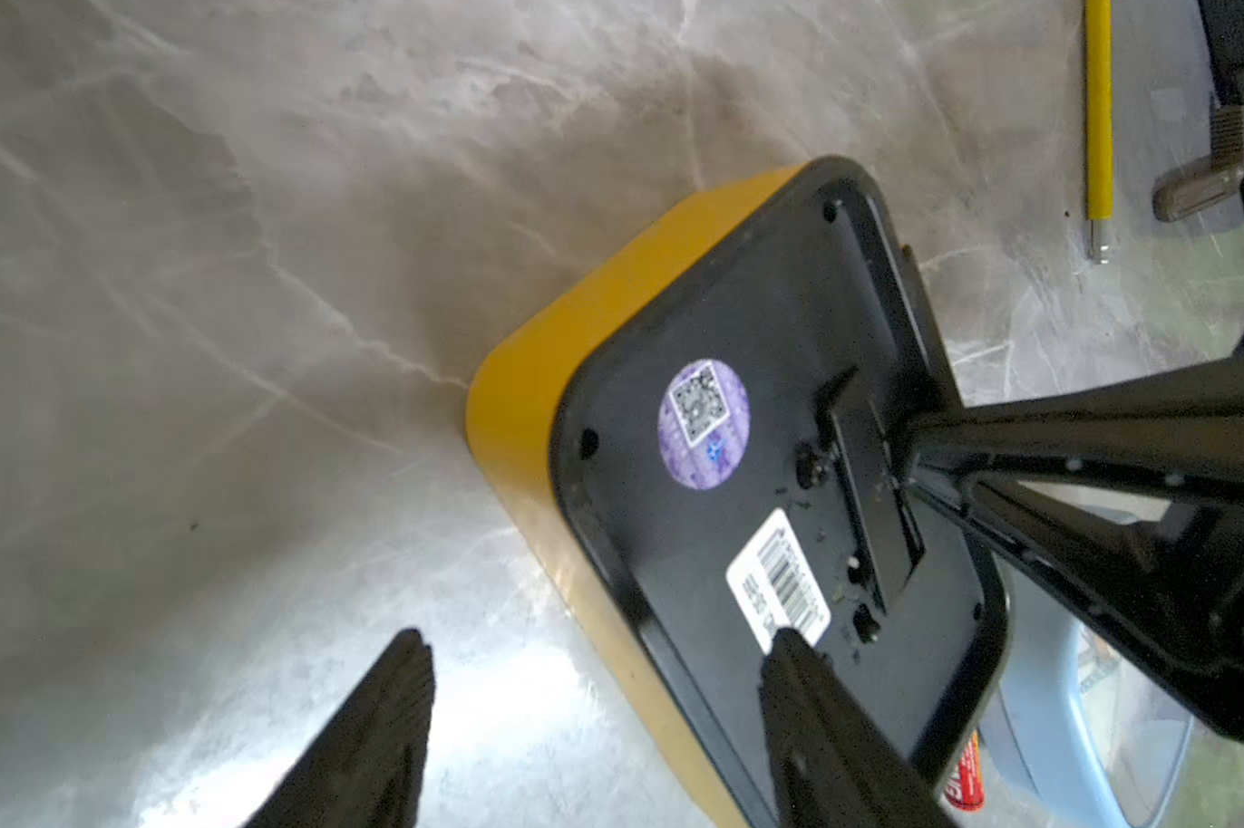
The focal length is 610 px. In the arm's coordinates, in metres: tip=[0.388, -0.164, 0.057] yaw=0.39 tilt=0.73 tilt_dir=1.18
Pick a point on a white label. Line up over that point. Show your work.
White label: at (772, 581)
Going straight down, the gripper lands at: (486, 578)
Error right in the image ~ 0.048 m
Error up in the image ~ 0.001 m
Image right, in the arm's axes = (cos(yaw), sin(yaw)) = (cos(0.39), sin(0.39)) = (0.925, 0.380)
Image up, in the arm's axes = (-sin(yaw), cos(yaw)) = (-0.380, 0.925)
Move = error right * image right + error up * image up = 0.048 * (0.925, 0.380) + 0.001 * (-0.380, 0.925) = (0.044, 0.019) m
Target = tip + move = (0.388, -0.164) + (0.044, 0.019) = (0.432, -0.145) m
Length of the move = sqrt(0.044**2 + 0.019**2) = 0.048 m
Already lined up (within 0.02 m)? 0.048 >= 0.02, so no
